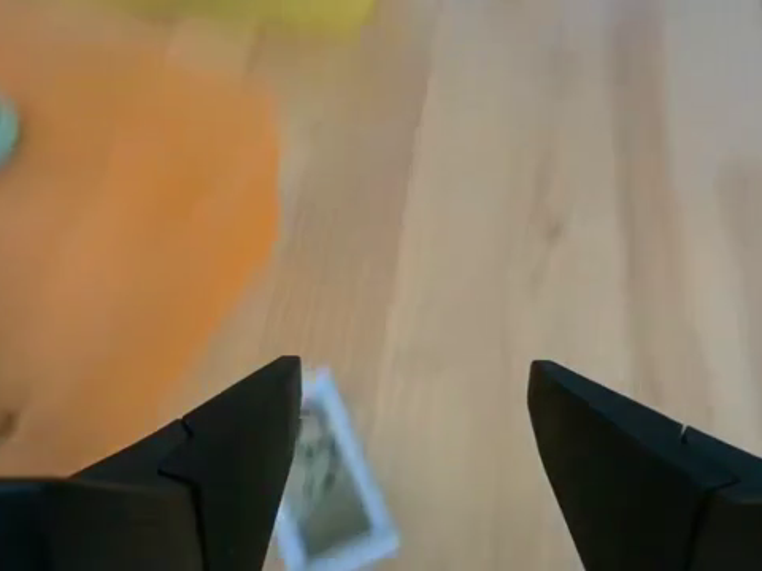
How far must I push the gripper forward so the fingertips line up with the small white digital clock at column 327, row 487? about 0.04 meters
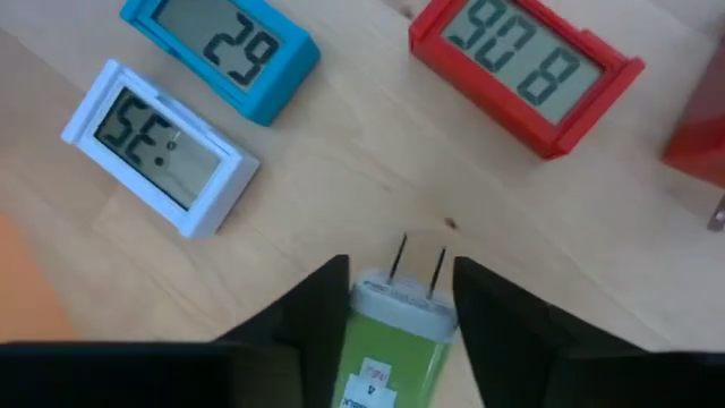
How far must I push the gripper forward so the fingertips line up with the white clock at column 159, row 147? about 0.03 meters
